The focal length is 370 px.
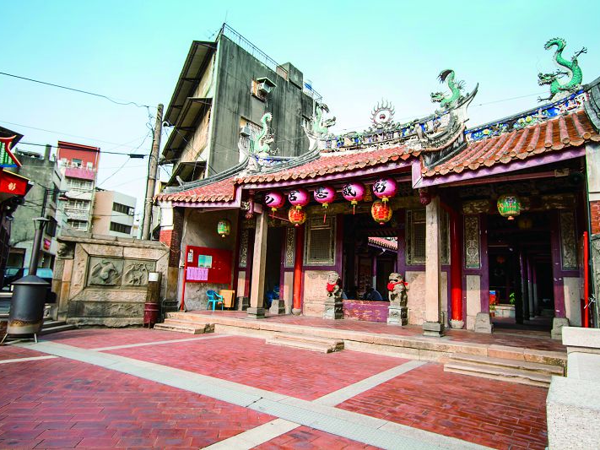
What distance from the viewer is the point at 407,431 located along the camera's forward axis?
3.37 meters

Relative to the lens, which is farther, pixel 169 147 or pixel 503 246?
pixel 169 147

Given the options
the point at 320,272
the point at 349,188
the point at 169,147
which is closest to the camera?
the point at 349,188

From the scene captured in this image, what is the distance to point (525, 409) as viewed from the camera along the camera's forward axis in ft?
13.2

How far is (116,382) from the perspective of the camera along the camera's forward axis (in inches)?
191

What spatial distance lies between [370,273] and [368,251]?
1.55 m

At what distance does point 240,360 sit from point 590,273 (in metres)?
5.99

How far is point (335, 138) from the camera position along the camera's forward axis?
1272 centimetres

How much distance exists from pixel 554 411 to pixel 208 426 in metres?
2.89

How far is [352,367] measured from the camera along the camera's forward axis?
19.7 ft

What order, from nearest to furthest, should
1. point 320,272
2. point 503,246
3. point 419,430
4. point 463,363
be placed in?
point 419,430 → point 463,363 → point 320,272 → point 503,246

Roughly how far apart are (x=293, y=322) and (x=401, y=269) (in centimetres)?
325

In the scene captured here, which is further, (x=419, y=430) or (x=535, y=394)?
(x=535, y=394)

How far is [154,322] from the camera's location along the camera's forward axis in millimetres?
10496

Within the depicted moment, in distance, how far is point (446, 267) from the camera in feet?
30.1

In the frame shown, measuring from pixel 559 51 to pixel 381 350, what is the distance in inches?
308

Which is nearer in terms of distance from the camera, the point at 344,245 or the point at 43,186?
the point at 344,245

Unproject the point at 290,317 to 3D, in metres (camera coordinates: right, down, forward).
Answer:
(-0.27, 2.75, 10.94)

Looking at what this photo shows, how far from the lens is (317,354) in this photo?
7.12m

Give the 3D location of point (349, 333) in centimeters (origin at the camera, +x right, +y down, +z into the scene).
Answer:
(106, 231, 773)

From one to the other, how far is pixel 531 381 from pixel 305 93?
22865mm

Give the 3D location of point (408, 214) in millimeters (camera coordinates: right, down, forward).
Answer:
(3027, -282, 10030)

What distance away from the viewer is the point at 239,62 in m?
19.6
